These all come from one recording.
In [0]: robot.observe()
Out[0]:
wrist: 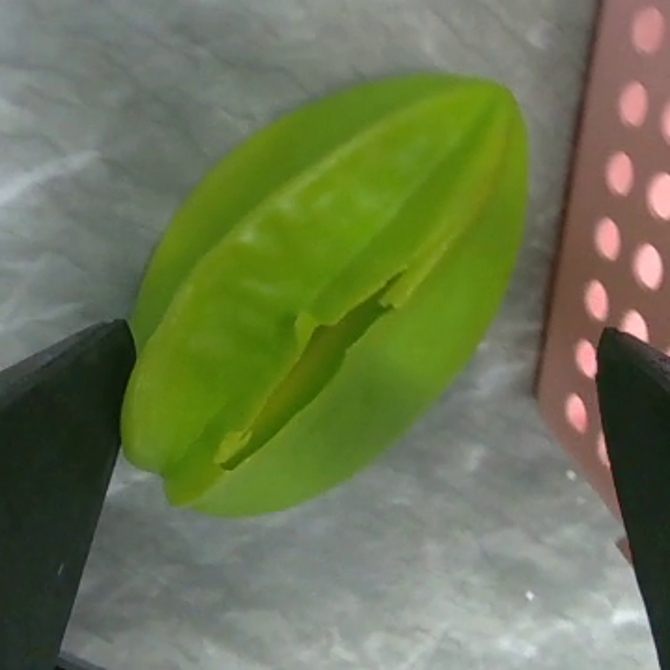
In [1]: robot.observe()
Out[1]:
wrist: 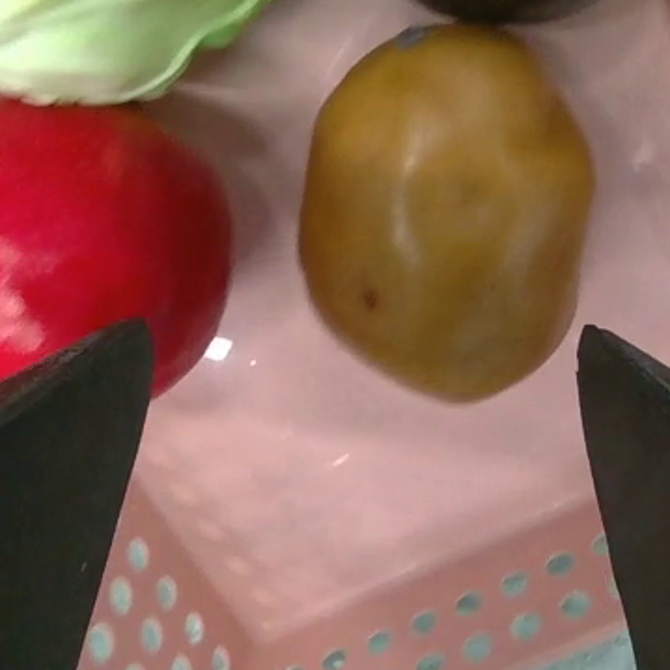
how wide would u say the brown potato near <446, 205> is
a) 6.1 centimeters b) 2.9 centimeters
a)

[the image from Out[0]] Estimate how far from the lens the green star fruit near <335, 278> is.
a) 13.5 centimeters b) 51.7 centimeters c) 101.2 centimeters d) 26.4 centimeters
a)

